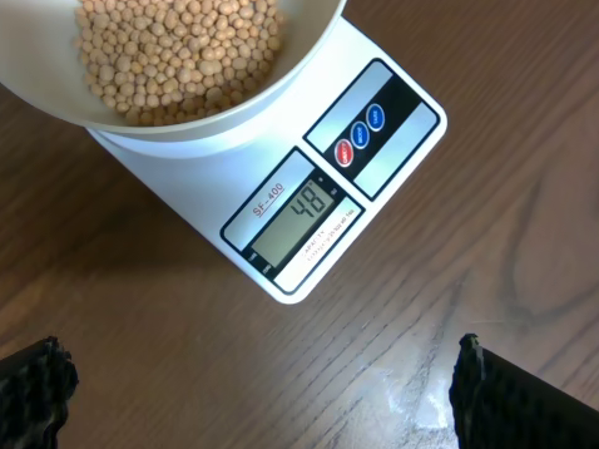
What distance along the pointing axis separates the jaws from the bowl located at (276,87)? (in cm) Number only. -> 9.3
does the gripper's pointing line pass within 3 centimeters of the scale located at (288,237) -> nope
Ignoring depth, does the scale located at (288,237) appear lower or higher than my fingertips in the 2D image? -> higher
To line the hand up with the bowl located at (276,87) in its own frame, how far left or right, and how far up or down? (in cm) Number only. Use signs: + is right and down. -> [0.4, -5.1]
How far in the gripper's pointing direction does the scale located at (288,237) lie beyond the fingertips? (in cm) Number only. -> 13.8
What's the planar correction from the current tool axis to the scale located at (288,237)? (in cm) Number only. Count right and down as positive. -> [1.3, 3.8]
